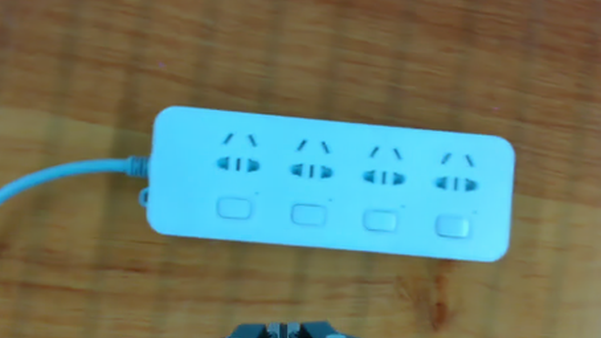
Query: is point (576, 89) further away than 0.7 m from cam
(Y/N)
Result: N.
Query: Give me the range from the camera to point (1, 309). Measure in m.
Result: About 0.350 m.
Query: Let me know the depth of point (115, 312). Measure in m.
Result: About 0.355 m.
Query: Point (5, 20) and point (576, 89): distance? Measure in m.
Result: About 0.355 m.
Query: How much is the distance from point (4, 1) to point (1, 309)? Measure in m.
Result: About 0.183 m.
